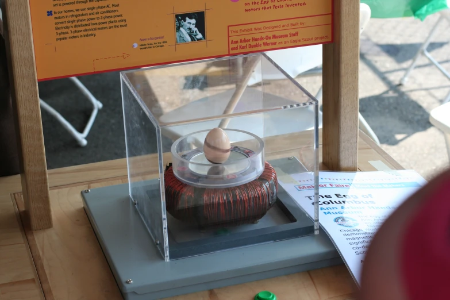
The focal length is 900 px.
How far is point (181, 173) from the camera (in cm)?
146.6
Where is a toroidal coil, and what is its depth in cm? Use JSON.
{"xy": [220, 200], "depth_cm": 144.9}
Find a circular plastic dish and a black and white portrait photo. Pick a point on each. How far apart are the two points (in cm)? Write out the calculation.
Circular plastic dish: at (223, 172), depth ≈ 145.8 cm
Black and white portrait photo: at (190, 27), depth ≈ 159.3 cm
Offset across the image ≈ 26.1 cm
Depth offset = 159.3 − 145.8 = 13.5 cm
Straight-line distance = √(offset across the image² + depth offset²) = √(26.1² + 13.5²) = 29.4 cm
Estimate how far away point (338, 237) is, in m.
1.50
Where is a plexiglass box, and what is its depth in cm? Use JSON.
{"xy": [219, 153], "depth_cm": 143.9}
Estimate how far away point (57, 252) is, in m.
1.54
